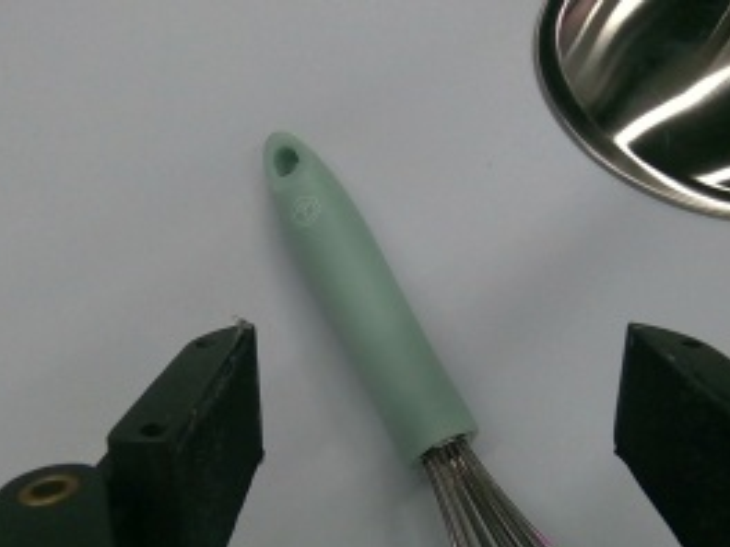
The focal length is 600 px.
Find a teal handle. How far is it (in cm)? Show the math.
Position in the image: (333, 244)
Edges: (323, 311), (391, 274)
Apparent size = sqrt((391 - 323)^2 + (311 - 274)^2) = 77 px
Real size ≈ 2.3 cm
Depth = focal length * real size / apparent size = 600 * 2.3 / 77 = 17.9 cm
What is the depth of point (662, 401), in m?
0.089
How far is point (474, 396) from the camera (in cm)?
18.3
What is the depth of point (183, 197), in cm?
21.5
